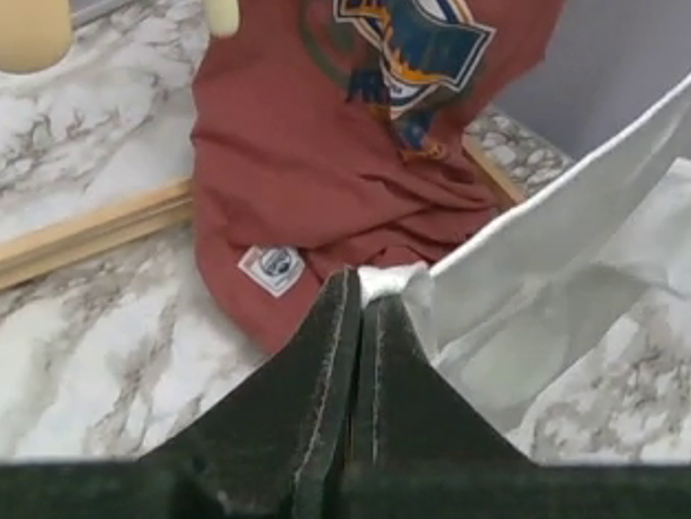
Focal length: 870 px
Q: Quick one: depth of the surface at column 663, row 425 in inches? Just the number.
A: 24.8
Q: depth of the surface at column 544, row 109
In inches, please. Just the number.
A: 32.9
Q: Is the surface at column 268, row 398 at a shallower depth than the surface at column 588, row 20? (yes/no)
A: yes
Q: What's the distance to the surface at column 367, row 369 from the camera position in inches? Just the number.
A: 4.2
